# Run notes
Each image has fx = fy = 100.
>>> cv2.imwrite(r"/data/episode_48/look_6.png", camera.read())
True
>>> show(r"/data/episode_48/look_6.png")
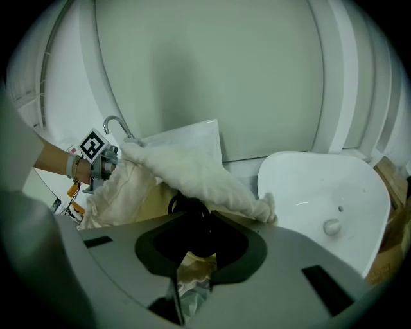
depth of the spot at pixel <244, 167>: 694 millimetres
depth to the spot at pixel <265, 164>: 371 millimetres
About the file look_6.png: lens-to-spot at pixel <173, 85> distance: 476 millimetres
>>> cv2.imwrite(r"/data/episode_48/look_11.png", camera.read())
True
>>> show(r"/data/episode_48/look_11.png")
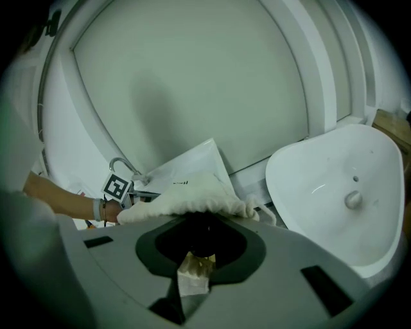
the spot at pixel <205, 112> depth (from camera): 558 millimetres
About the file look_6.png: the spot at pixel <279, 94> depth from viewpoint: 420 millimetres
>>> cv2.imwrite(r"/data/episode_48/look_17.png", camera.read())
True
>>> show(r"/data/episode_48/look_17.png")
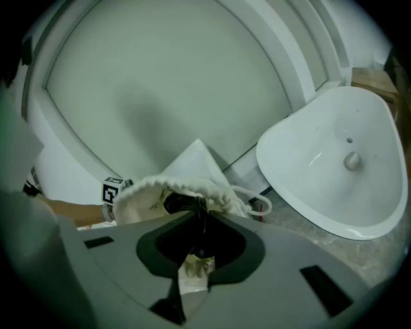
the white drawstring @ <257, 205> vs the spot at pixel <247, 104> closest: The spot at pixel <247, 104>
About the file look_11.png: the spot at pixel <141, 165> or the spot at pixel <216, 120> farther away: The spot at pixel <141, 165>
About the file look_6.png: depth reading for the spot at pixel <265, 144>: 636 millimetres
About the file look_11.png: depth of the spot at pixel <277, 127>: 583 millimetres
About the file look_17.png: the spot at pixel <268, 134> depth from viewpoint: 470 millimetres
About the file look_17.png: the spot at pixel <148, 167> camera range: 693 millimetres
